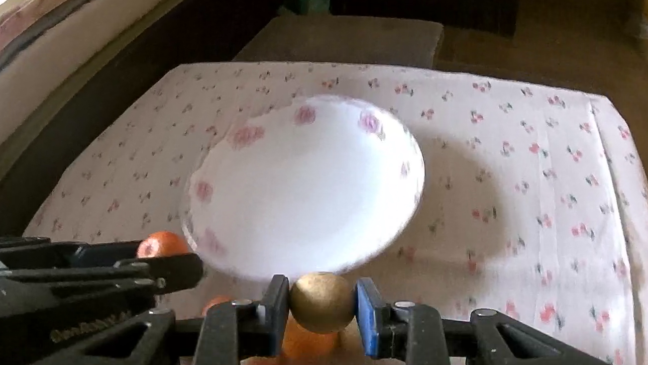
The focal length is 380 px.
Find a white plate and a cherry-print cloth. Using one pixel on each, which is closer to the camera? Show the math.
White plate: at (317, 183), depth ≈ 30.3 cm
Cherry-print cloth: at (535, 222), depth ≈ 24.8 cm
Depths: 24.8 < 30.3
Answer: cherry-print cloth
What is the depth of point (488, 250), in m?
0.24
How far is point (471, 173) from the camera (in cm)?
28.9
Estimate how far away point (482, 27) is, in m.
0.91
